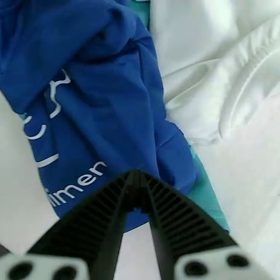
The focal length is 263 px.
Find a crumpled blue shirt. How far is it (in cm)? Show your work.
Pixel: (102, 87)
Edges: (23, 119), (159, 72)
Apparent size = sqrt((159 - 23)^2 + (119 - 72)^2) = 144 px
True size ≈ 10.4 cm
Distance = focal length * true size / apparent size = 263 * 10.4 / 144 = 19.0 cm
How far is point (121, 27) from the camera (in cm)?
17.4
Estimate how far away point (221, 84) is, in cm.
18.0
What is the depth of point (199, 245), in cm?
8.4
